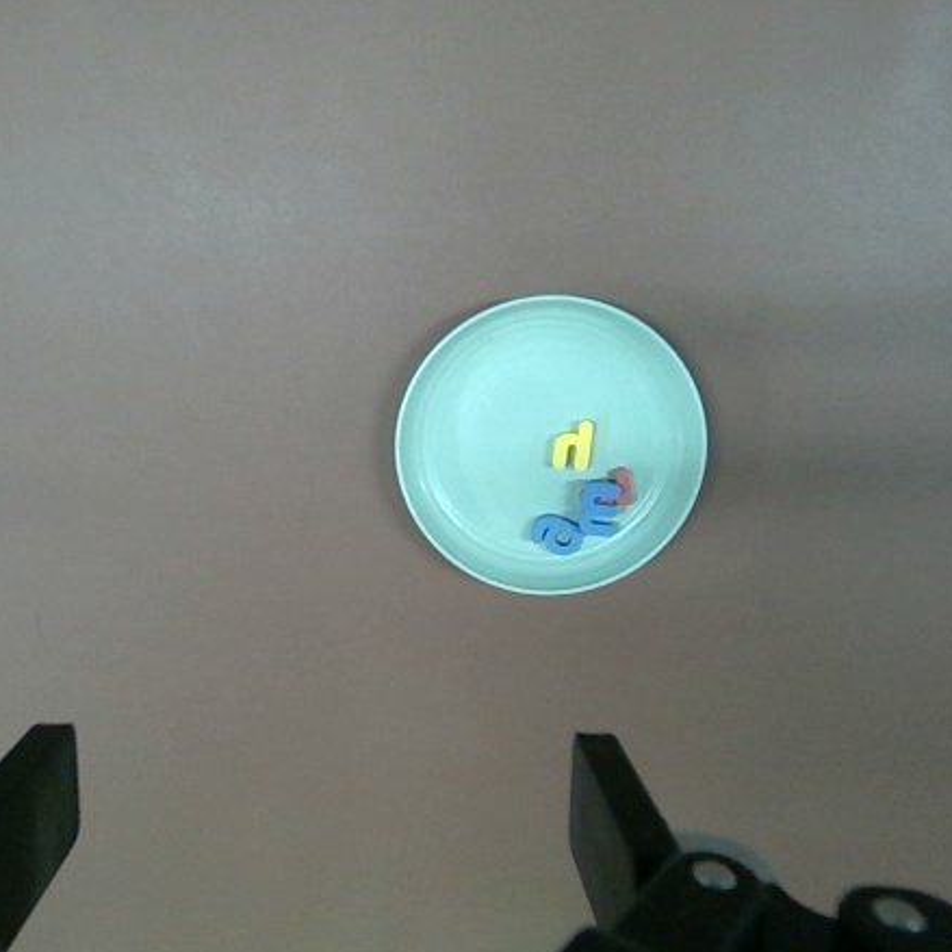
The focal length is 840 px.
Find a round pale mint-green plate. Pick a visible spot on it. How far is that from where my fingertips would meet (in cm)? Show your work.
Where the fingertips would meet: at (327, 773), depth: about 16.4 cm
Round pale mint-green plate: at (538, 365), depth: about 55.7 cm
Ahead = object depth - fingertip depth = 55.7 - 16.4 = 39.3 cm
Right of the fingertips: about 11.6 cm
Down from the fingertips: about -12.2 cm
Distance = sqrt(ahead^2 + right^2 + down^2) = sqrt(39.3^2 + 11.6^2 + (-12.2)^2) = 42.8 cm
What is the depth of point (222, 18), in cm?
53.4
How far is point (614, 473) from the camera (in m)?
0.563
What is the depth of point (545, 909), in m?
0.653
